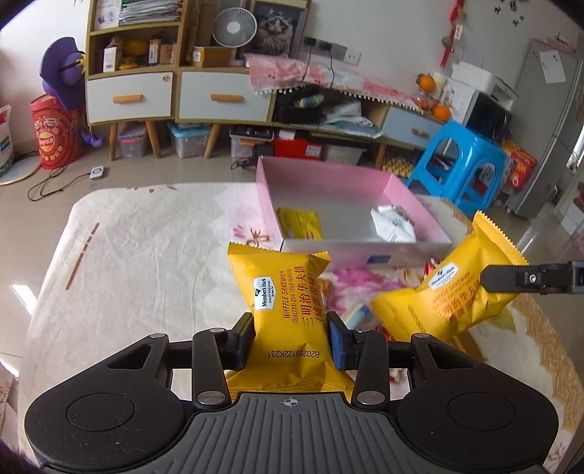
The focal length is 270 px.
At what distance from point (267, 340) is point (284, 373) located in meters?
0.017

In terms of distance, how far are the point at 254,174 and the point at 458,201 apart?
0.912m

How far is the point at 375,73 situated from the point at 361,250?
136.9 cm

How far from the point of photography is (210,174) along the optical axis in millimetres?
1023

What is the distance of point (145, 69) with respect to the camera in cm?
72.7

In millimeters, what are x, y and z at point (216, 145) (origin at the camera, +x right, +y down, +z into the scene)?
(-340, -480, 1123)

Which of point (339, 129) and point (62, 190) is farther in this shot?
point (339, 129)

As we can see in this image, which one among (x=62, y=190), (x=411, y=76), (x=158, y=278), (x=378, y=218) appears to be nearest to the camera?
(x=158, y=278)

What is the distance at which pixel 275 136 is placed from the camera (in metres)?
1.116

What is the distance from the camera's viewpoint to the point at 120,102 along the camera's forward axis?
765mm

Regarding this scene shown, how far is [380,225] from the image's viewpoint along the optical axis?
0.364 meters

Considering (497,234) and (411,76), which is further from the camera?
(411,76)

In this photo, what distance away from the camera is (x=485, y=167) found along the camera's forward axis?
144.7 centimetres

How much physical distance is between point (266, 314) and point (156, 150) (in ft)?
3.786

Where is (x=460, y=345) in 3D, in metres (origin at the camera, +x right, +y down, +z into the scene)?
(0.193, 0.107, 0.256)

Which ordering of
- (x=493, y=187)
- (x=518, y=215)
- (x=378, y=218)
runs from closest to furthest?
(x=378, y=218) < (x=493, y=187) < (x=518, y=215)

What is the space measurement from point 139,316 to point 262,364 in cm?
17.5

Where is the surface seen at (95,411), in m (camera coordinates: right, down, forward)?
(-0.048, 0.039, 0.045)

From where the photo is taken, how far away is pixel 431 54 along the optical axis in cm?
111.7

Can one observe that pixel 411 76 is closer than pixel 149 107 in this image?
No

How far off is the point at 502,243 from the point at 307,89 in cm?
103.9

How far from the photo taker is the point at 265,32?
927mm

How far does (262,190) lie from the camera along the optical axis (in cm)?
35.7
